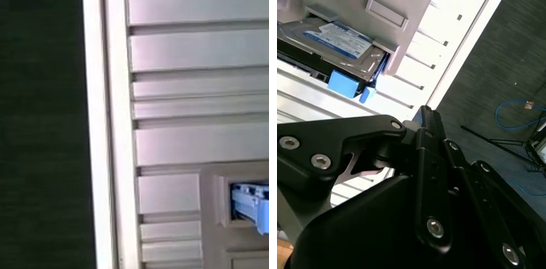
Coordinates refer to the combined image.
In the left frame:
Is the surface at (195, 182) further away from the camera than the surface at (3, 141)? (yes/no)
Answer: no
The surface at (126, 8) and the surface at (238, 147): distance?
Answer: Close to 0.152 meters.
What depth would a depth sensor at the camera report for the surface at (126, 8)?
Answer: 0.392 meters or so.
Estimate depth: the surface at (194, 60).
Answer: Approximately 0.384 meters.
Between the surface at (238, 147) and the surface at (63, 246), which is at greater depth?
Answer: The surface at (63, 246) lies farther out.
depth from camera for the surface at (195, 93)
Answer: Close to 0.383 meters.
Between the surface at (195, 93) and the surface at (195, 182), how far is it?
Answer: The distance is about 0.076 meters.
